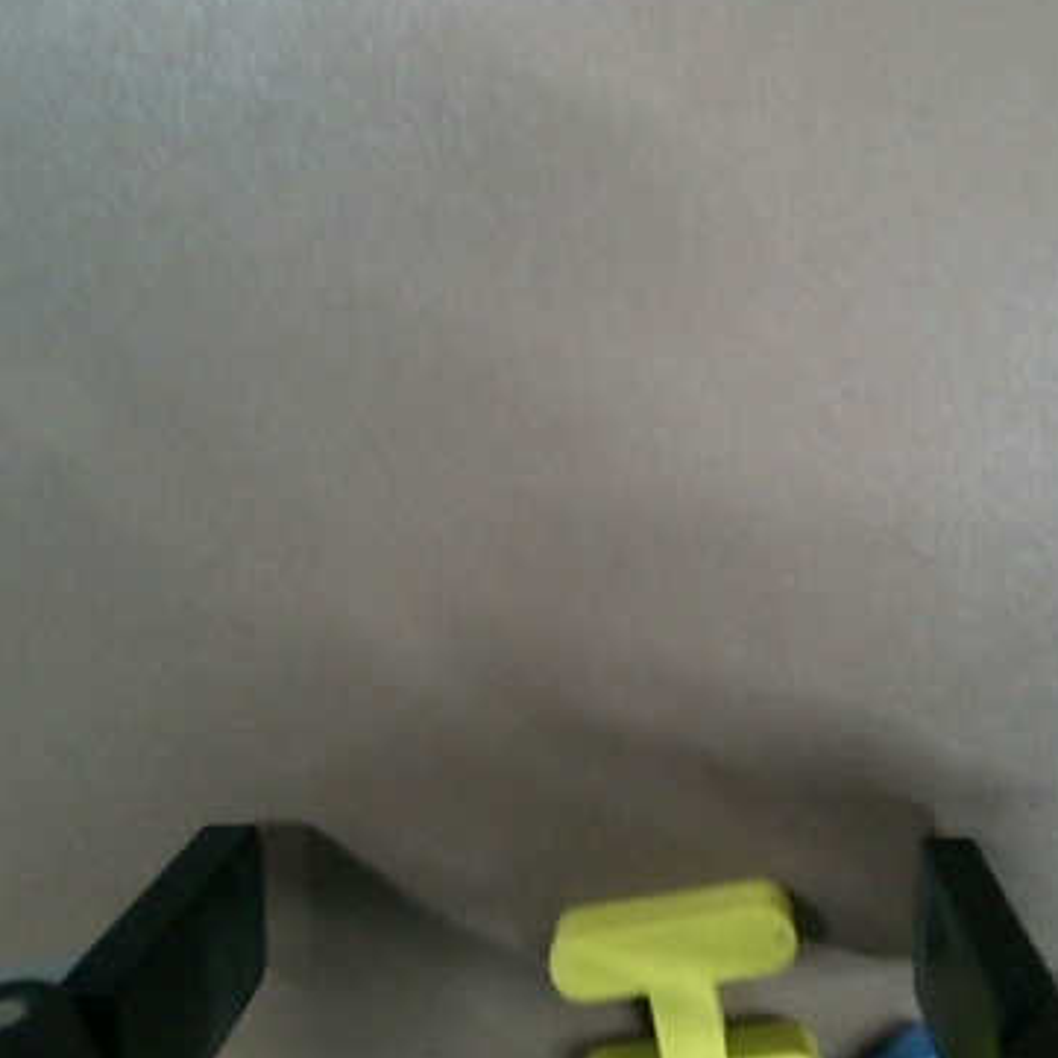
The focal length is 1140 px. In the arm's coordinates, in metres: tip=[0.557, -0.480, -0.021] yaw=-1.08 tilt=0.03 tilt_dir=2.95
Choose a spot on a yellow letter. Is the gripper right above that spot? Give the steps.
Yellow letter: at (684, 1012)
Spot straight below the gripper: (591, 893)
Gap right in the image ~ 0.014 m
Gap up in the image ~ -0.006 m
Image right, in the arm's axes = (cos(yaw), sin(yaw)) = (cos(-1.08), sin(-1.08)) = (0.471, -0.882)
Image up, in the arm's axes = (-sin(yaw), cos(yaw)) = (0.882, 0.471)
Move = gap right * image right + gap up * image up = 0.014 * (0.471, -0.882) + (-0.006) * (0.882, 0.471) = (0.001, -0.015) m
New position = tip + move = (0.557, -0.480) + (0.001, -0.015) = (0.558, -0.495) m
Length of the move = sqrt(0.001**2 + (-0.015)**2) = 0.015 m
Lined up (within 0.02 m)? 0.015 < 0.02, so yes
